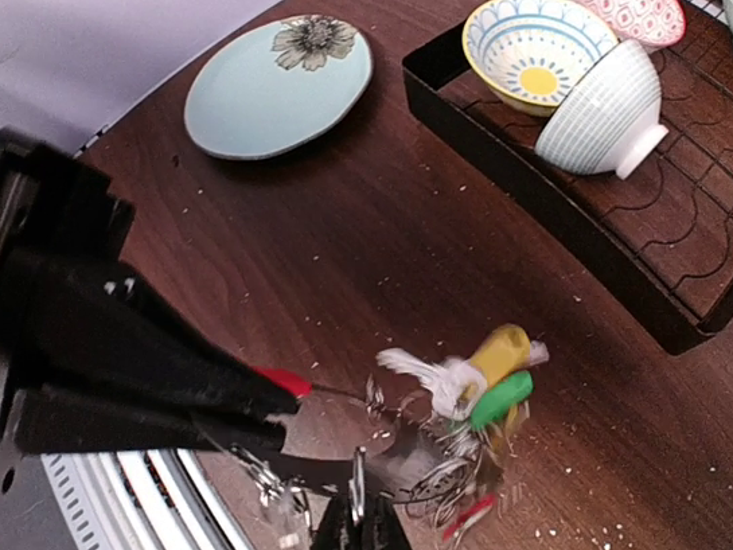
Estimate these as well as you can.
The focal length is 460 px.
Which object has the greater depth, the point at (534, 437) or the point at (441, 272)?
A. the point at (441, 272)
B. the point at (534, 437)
A
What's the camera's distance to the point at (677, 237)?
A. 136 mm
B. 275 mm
B
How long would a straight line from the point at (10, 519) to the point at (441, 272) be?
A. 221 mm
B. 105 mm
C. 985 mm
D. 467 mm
D
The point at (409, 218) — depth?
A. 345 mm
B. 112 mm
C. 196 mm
A
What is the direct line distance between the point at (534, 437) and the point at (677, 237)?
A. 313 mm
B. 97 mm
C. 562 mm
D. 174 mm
D
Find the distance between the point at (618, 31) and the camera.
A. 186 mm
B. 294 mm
B
